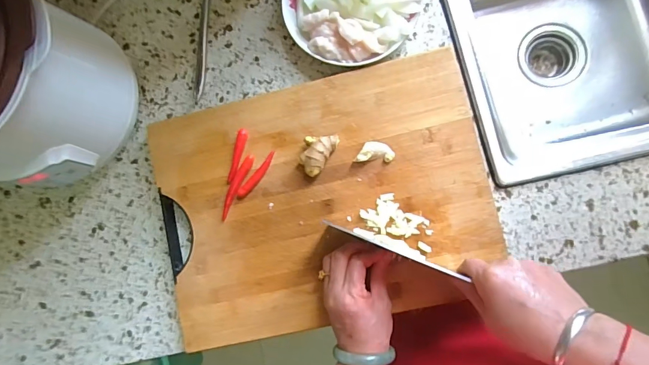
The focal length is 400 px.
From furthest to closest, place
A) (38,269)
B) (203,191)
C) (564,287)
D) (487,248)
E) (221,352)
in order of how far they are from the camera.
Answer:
(221,352) > (38,269) > (203,191) > (487,248) > (564,287)

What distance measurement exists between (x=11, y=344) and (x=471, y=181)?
25.30 inches

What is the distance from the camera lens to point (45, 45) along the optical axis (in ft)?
1.182

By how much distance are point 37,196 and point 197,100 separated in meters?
0.264

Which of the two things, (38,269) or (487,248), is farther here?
(38,269)

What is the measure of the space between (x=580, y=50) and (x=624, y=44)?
0.074m

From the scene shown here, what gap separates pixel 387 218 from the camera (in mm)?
463

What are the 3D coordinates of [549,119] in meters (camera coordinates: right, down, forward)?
(0.382, -0.108, 0.673)

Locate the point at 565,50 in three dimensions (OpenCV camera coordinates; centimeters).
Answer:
(42.2, -23.1, 69.2)

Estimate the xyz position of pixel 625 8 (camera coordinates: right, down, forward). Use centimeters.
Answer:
(50.5, -29.2, 66.5)

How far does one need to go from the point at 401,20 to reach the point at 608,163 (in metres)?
0.294

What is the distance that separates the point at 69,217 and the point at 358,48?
451 millimetres

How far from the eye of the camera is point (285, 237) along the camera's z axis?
0.481 m

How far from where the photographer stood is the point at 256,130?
0.492 metres

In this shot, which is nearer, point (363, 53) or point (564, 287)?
point (564, 287)

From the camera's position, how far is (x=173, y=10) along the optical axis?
54.8 cm

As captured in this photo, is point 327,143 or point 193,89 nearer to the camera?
point 327,143

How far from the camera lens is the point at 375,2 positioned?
0.469 m

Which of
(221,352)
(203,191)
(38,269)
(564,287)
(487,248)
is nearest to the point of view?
(564,287)

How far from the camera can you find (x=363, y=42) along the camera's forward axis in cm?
47.1

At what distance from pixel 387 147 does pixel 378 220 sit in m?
0.087

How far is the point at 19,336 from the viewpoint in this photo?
540 millimetres

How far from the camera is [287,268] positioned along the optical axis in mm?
478
